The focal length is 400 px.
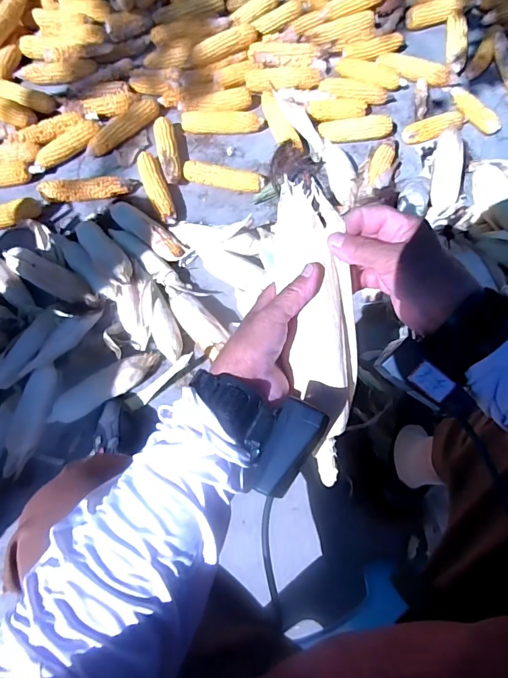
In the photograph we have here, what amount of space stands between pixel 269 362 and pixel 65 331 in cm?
63.6

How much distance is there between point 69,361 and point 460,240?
0.809 metres

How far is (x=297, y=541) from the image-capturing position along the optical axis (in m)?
0.718

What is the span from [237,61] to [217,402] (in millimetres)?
1084

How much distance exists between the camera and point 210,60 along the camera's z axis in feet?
3.406

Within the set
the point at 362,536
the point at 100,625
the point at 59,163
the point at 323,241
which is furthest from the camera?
the point at 59,163

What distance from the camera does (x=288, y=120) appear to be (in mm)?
956

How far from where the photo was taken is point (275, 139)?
0.996 m

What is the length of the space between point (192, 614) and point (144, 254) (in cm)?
71.3

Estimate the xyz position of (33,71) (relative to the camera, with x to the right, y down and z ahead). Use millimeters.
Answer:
(-582, -706, 1062)

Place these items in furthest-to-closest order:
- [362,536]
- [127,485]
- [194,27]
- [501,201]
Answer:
1. [194,27]
2. [501,201]
3. [362,536]
4. [127,485]

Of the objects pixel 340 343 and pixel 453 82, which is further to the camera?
pixel 453 82

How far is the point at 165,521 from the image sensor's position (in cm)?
25.6

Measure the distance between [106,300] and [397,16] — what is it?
109.2 cm

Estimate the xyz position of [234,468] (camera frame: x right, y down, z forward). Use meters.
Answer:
(-0.014, 0.091, 0.284)

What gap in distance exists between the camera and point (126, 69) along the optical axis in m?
1.061

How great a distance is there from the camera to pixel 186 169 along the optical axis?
0.936 m

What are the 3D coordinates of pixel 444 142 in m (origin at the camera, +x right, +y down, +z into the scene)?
(0.416, -0.429, 0.879)

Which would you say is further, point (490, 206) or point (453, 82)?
point (453, 82)

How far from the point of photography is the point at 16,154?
97.1 centimetres

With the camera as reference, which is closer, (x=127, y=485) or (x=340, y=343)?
(x=127, y=485)

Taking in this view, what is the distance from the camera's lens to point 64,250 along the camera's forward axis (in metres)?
0.897

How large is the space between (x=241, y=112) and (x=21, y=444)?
88.4 cm
